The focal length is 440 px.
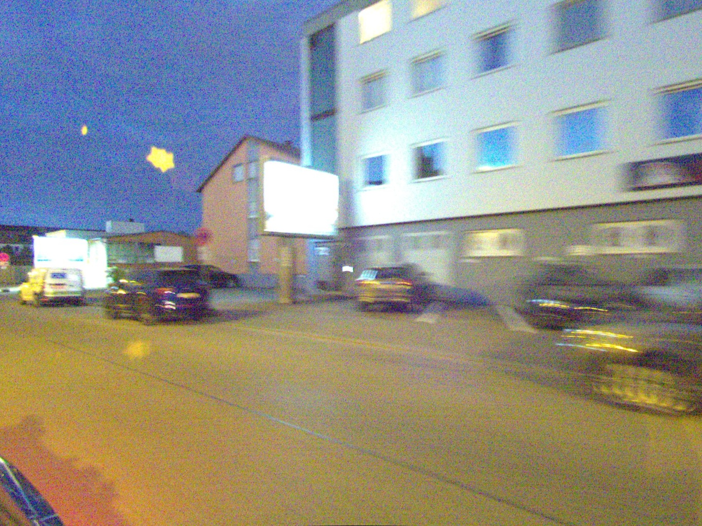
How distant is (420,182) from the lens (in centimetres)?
1691

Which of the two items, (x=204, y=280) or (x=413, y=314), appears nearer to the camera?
(x=413, y=314)

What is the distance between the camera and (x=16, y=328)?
37.5ft

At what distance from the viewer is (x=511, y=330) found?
31.1ft

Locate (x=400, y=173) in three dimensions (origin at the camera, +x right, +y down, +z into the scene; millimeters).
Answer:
(2003, -3478, 17537)

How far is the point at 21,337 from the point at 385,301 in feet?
29.3

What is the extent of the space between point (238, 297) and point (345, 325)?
1076cm

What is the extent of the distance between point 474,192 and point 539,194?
2.28m

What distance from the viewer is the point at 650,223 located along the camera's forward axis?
480 inches

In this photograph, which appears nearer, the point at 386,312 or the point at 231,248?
the point at 386,312

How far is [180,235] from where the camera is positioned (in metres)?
44.6

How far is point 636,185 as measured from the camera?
12.0m

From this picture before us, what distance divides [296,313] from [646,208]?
1070cm

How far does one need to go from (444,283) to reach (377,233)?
3849 millimetres

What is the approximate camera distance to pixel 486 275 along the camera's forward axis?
50.3ft

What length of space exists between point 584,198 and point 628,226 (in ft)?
4.66

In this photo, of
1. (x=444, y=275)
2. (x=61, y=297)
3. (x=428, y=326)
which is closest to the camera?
(x=428, y=326)

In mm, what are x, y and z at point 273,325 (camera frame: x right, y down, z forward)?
(-2085, 1629, 11837)

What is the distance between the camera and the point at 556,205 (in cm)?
1374

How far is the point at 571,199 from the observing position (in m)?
13.2

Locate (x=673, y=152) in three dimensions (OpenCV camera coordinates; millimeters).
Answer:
(8630, -2866, 11511)

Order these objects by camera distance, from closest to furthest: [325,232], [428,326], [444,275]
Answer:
[428,326]
[444,275]
[325,232]

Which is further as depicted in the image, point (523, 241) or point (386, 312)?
point (523, 241)
